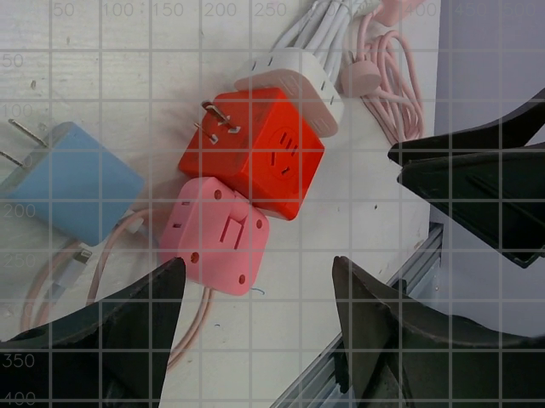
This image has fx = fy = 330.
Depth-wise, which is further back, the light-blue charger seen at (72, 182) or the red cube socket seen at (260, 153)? red cube socket
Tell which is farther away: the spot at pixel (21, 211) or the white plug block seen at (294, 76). white plug block seen at (294, 76)
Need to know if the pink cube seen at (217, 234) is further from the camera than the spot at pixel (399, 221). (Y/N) N
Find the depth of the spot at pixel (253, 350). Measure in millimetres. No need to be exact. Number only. 294
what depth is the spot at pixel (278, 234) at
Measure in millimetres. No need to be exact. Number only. 293
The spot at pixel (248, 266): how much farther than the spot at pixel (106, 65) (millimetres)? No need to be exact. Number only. 32
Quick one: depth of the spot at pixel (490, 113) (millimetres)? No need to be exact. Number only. 549
